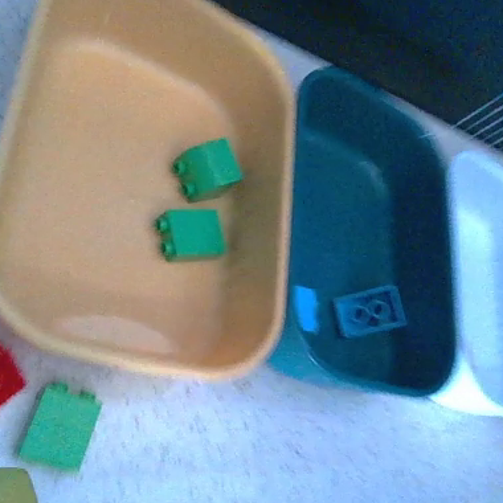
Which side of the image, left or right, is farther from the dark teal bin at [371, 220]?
left
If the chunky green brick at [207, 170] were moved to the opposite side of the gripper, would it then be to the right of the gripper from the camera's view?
yes
